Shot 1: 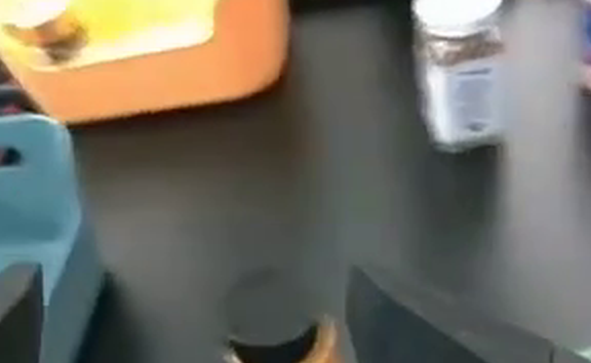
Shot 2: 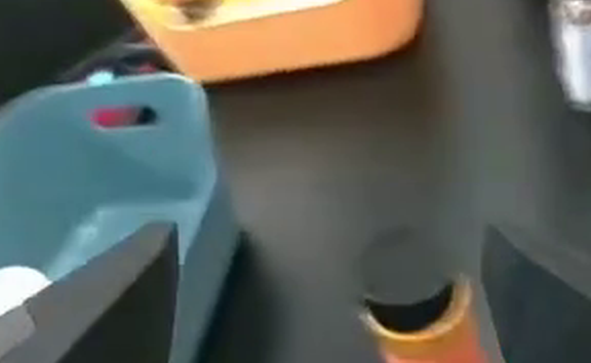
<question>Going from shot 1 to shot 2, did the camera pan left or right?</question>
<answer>Left.</answer>
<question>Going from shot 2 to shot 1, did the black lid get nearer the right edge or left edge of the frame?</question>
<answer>Left edge.</answer>
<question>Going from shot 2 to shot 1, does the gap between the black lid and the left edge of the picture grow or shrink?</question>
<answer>Shrink.</answer>
